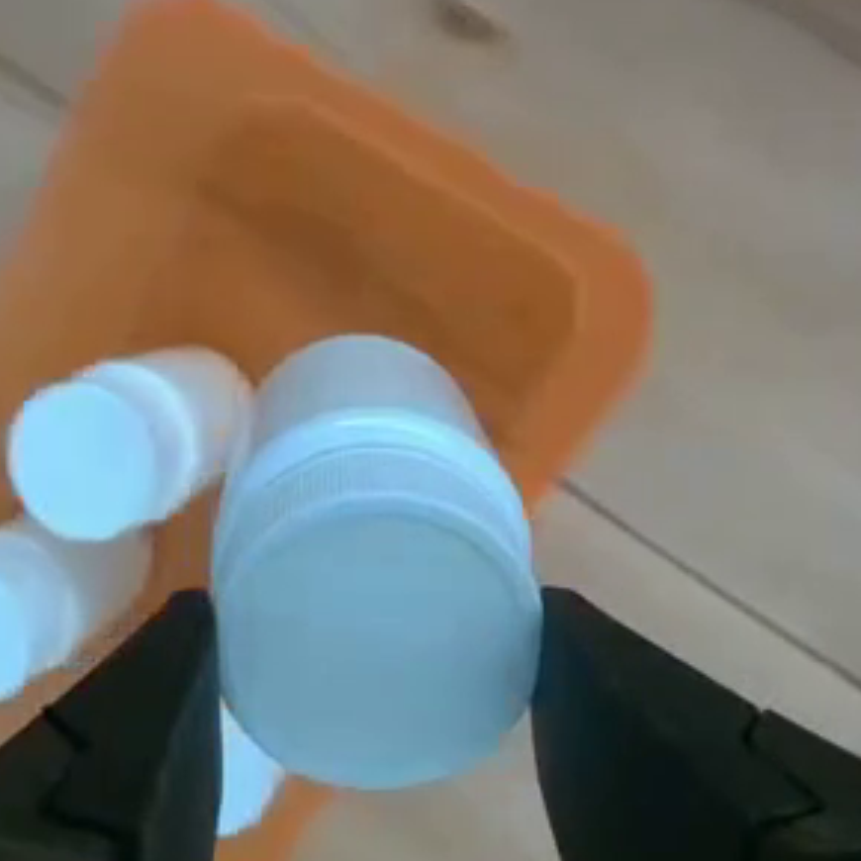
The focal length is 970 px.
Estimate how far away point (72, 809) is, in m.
0.061
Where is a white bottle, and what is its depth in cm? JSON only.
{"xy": [126, 434], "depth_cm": 20.8}
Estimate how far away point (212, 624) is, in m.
0.097
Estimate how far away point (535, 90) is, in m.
0.239
